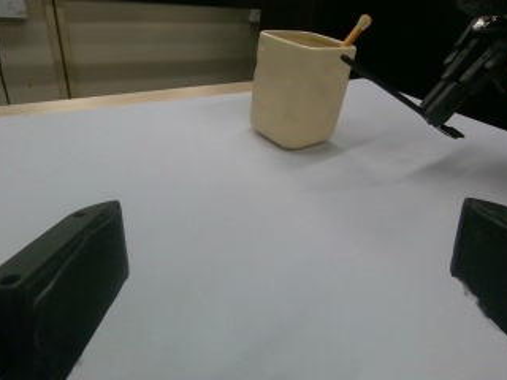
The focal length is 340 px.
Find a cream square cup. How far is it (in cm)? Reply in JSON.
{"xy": [300, 81], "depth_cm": 33.5}
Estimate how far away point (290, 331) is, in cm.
19.2
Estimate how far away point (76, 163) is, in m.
0.307
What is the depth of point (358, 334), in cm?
19.6
